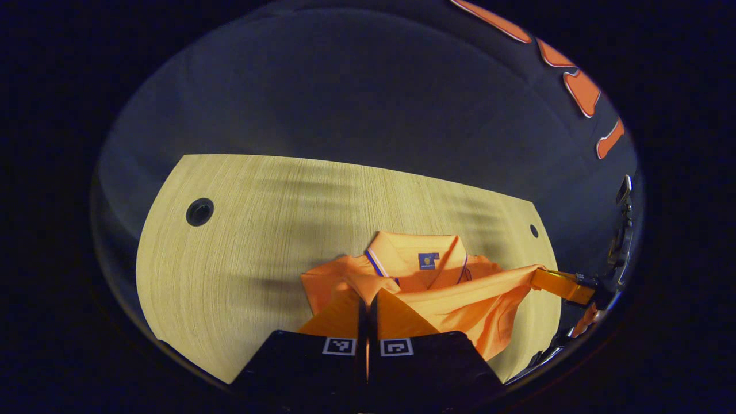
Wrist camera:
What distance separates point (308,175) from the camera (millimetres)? 318 mm
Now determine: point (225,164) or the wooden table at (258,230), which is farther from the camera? point (225,164)
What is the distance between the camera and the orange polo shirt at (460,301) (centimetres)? 17.6 cm
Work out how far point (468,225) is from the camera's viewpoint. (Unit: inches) 13.6 in
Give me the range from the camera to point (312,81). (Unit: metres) 0.171 m
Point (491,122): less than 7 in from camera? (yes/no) no
